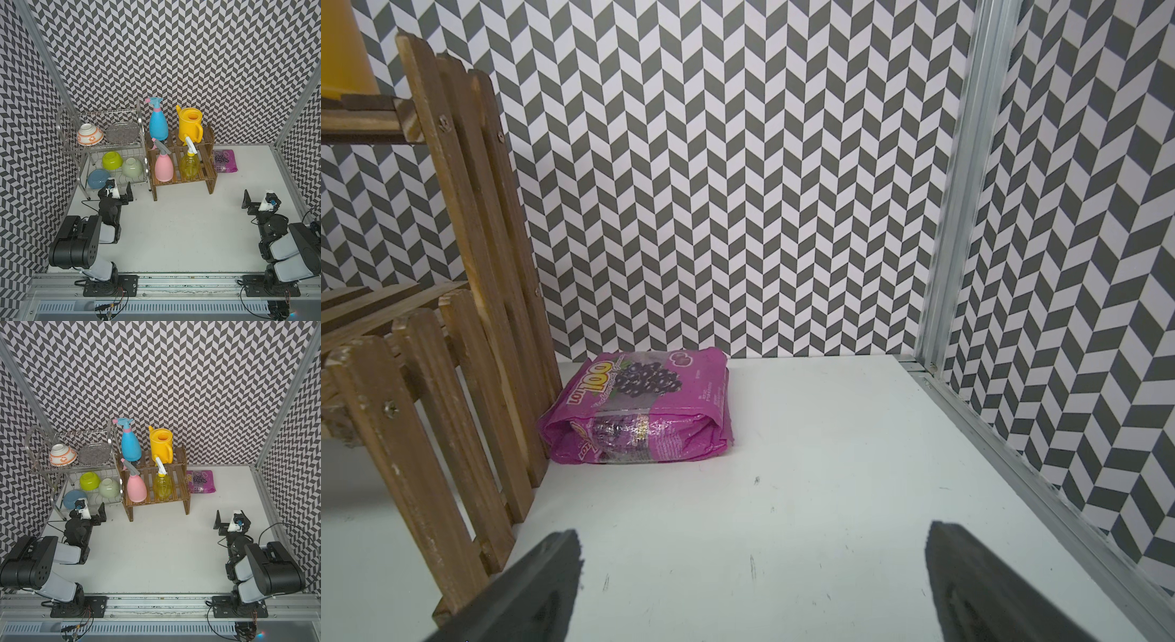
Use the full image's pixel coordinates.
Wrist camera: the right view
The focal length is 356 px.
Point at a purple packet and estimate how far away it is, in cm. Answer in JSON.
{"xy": [638, 412], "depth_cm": 32.0}
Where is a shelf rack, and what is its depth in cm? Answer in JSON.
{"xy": [456, 356], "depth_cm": 22.1}
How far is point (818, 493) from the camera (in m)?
0.30
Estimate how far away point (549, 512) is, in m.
0.28
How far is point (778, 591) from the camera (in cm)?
22.8
